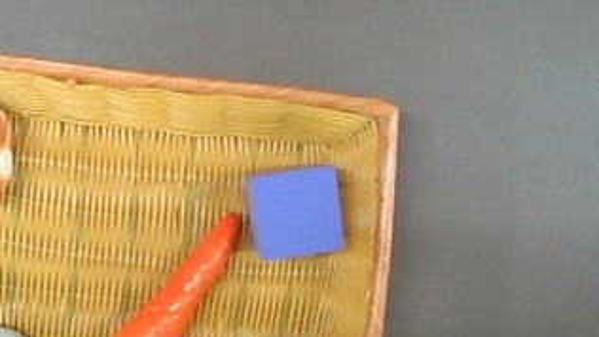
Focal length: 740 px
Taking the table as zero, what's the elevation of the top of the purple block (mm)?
67
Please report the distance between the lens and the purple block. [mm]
520
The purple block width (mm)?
63
